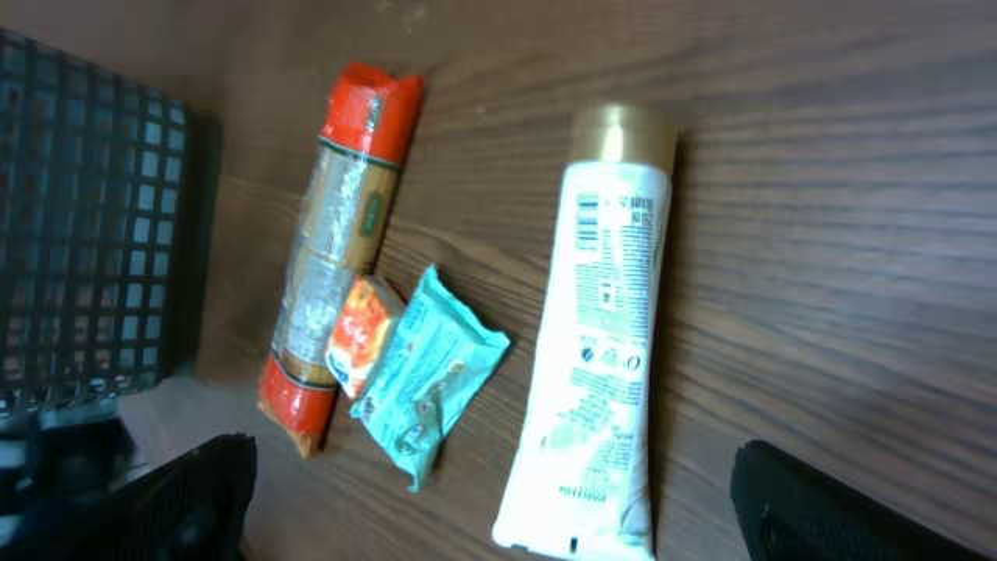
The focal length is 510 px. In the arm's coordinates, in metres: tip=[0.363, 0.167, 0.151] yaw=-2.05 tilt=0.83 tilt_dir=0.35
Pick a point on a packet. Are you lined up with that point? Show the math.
Packet: at (444, 351)
Where the gripper would land if it went straight down: (729, 386)
Offset right in the image: about -0.155 m
Offset up in the image: about 0.010 m
Image right, in the arm's axes = (cos(yaw), sin(yaw)) = (cos(-2.05), sin(-2.05)) = (-0.461, -0.887)
Image up, in the arm's axes = (-sin(yaw), cos(yaw)) = (0.887, -0.461)
Move = offset right * image right + offset up * image up = -0.155 * (-0.461, -0.887) + 0.010 * (0.887, -0.461) = (0.080, 0.133) m
Goal = tip + move = (0.363, 0.167) + (0.080, 0.133) = (0.443, 0.300) m
Length of the move = sqrt(0.080^2 + 0.133^2) = 0.155 m
Lined up (within 0.02 m)? 0.155 >= 0.02, so no
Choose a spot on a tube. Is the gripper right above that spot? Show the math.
Tube: at (577, 501)
Where the gripper would land if it went straight down: (729, 386)
Offset right in the image: about -0.059 m
Offset up in the image: about -0.053 m
Image right, in the arm's axes = (cos(yaw), sin(yaw)) = (cos(-2.05), sin(-2.05)) = (-0.461, -0.887)
Image up, in the arm's axes = (-sin(yaw), cos(yaw)) = (0.887, -0.461)
Move = offset right * image right + offset up * image up = -0.059 * (-0.461, -0.887) + (-0.053) * (0.887, -0.461) = (-0.020, 0.077) m
Goal = tip + move = (0.363, 0.167) + (-0.020, 0.077) = (0.343, 0.244) m
Length of the move = sqrt((-0.020)^2 + 0.077^2) = 0.080 m
Lined up (within 0.02 m)? 0.080 >= 0.02, so no
